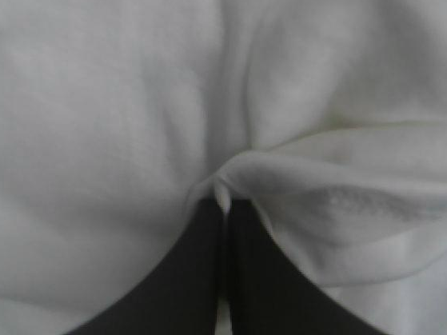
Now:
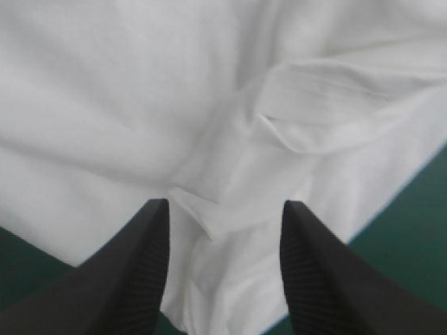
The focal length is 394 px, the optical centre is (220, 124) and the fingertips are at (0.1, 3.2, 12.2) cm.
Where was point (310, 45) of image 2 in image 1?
[302, 115]
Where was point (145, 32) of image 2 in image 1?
[66, 99]
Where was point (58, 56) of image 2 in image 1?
out of view
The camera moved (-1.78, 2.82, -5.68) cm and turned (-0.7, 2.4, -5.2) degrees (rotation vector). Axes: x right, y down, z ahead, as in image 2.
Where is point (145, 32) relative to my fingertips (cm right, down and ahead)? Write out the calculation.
Match in image 1: (66, 99)
Lens distortion: small
With the camera's turn undone = (66, 99) rotated by (0.7, -2.4, 5.2) degrees = (50, 79)
Shift in x = 50 - 145 = -95 px
Pixels from centre = 50 - 220 = -170 px
Depth = (focal length × move right - pixels from centre × move ahead) / shift = (394 × (-1.78) - (-170) × (-5.68)) / (-95) = (-701.32 - 965.6) / (-95) = -1666.92 / (-95) = 17.5 cm
Right of the camera = (x - centre x) × depth / focal length = (145 - 220) × 17.5 / 394 = -3.3 cm
Down from the camera = (y - centre y) × depth / focal length = (32 - 124) × 17.5 / 394 = -4.1 cm
Offset = (right, down, depth) - fingertips = (-3.3, -4.1, 17.5) - (0.1, 3.2, 12.2) = (-3.4, -7.3, 5.3) cm
Between the fingers? no
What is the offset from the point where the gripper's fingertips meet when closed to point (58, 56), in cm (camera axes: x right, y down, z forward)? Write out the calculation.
Match in image 1: out of view, so can't triangulate
Depth by eye ≈ 18.2 cm
Right of the camera = (x - centre x) × depth / focal length = (58 - 220) × 18.2 / 394 = -7.5 cm
Down from the camera = (y - centre y) × depth / focal length = (56 - 124) × 18.2 / 394 = -3.1 cm
Offset = (right, down, depth) - fingertips = (-7.5, -3.1, 18.2) - (0.1, 3.2, 12.2) = (-7.6, -6.3, 6.0) cm
Between the fingers? no
